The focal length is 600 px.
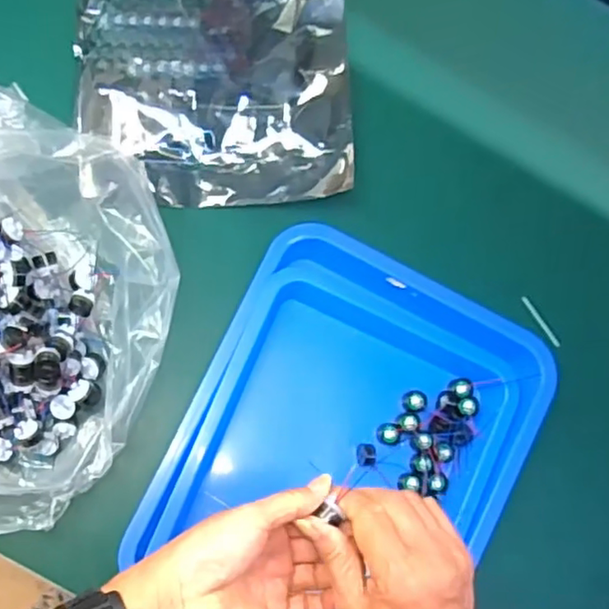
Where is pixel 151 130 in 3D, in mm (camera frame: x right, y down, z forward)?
(-150, -154, 585)

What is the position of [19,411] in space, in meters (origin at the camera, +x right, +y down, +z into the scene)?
(-0.249, 0.093, 0.476)

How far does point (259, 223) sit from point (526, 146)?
1.176 feet

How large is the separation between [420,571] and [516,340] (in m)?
0.35

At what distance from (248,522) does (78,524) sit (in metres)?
0.27

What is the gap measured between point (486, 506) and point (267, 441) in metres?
0.21

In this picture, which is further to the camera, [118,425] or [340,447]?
[340,447]

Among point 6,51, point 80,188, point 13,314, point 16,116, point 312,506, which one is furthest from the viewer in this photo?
point 6,51

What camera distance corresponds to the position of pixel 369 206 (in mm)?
674

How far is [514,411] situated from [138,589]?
0.43m

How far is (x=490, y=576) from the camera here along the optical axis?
25.94 inches

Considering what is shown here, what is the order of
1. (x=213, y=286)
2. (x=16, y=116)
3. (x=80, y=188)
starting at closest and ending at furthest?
(x=16, y=116) → (x=80, y=188) → (x=213, y=286)

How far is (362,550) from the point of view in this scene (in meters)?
0.34

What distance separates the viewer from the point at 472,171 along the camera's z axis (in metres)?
0.67

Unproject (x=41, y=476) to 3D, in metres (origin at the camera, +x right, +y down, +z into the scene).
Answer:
(-0.238, 0.155, 0.488)

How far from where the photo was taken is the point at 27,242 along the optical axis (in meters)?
0.51

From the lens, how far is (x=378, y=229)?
674mm

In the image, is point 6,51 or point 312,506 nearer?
point 312,506

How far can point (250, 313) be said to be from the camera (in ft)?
1.84

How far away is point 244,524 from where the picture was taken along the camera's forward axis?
12.61 inches

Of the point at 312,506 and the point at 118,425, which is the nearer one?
the point at 312,506

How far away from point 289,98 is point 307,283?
17.8 cm

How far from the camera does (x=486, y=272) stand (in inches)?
26.58
